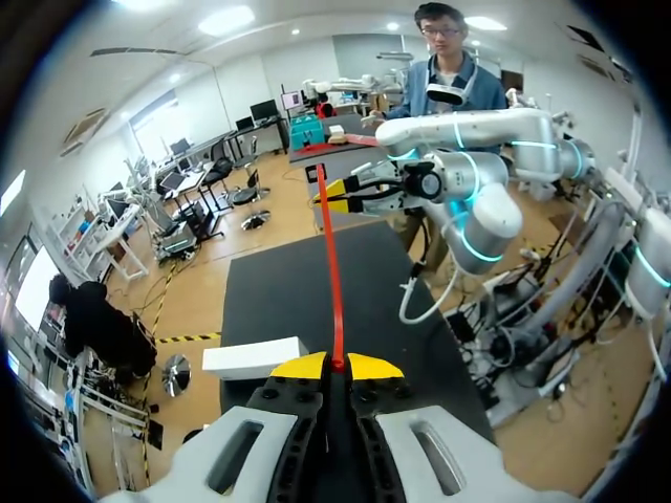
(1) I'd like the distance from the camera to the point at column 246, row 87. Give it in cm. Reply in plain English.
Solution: The point at column 246, row 87 is at a depth of 342.4cm.
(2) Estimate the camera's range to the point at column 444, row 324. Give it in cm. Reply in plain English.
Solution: The camera sees the point at column 444, row 324 at a depth of 57.1cm.
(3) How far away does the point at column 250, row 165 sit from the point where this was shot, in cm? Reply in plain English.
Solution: The depth of the point at column 250, row 165 is 246.1cm.
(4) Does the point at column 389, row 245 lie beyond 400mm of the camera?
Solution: Yep
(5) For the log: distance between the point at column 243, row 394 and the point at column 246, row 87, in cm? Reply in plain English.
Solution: The point at column 243, row 394 and the point at column 246, row 87 are 535.6cm apart.
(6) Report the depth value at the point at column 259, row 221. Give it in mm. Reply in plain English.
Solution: Looking through the camera, the point at column 259, row 221 is about 2447mm away.
